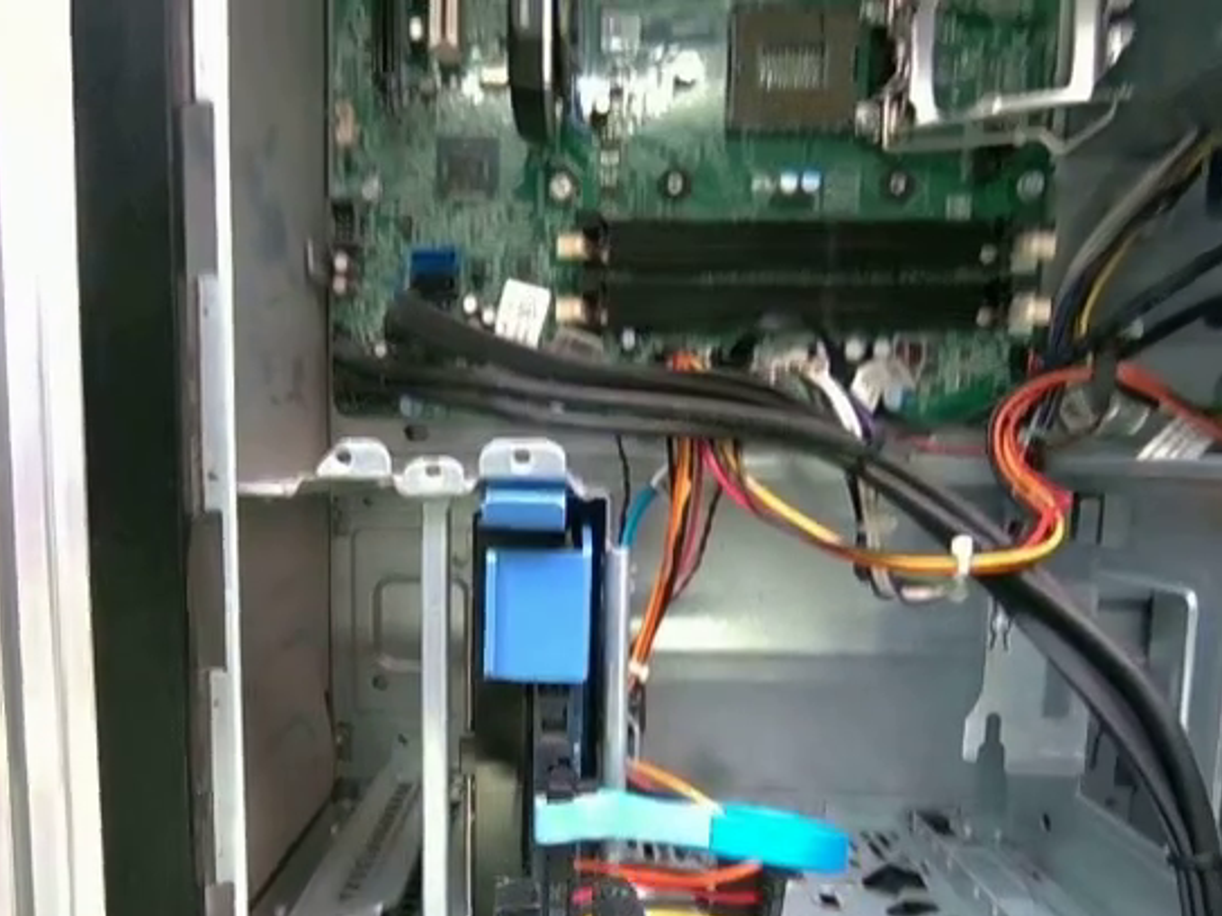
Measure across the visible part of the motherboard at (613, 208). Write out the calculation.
Actual size ≈ 24.4 cm
Endpoints: (332, 206), (1050, 212)
Apparent size = sqrt((1050 - 332)^2 + (212 - 206)^2) = 718 px
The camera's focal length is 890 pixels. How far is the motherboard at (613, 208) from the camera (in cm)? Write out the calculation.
Distance from the camera = focal length * actual size / apparent size = 890 * 24.4 / 718 = 30.2 cm
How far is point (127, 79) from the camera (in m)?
0.16
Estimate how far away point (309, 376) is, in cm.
30.2
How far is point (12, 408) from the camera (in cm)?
34.8
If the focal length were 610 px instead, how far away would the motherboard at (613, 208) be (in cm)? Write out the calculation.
Distance from the camera = focal length * actual size / apparent size = 610 * 24.4 / 718 = 20.7 cm
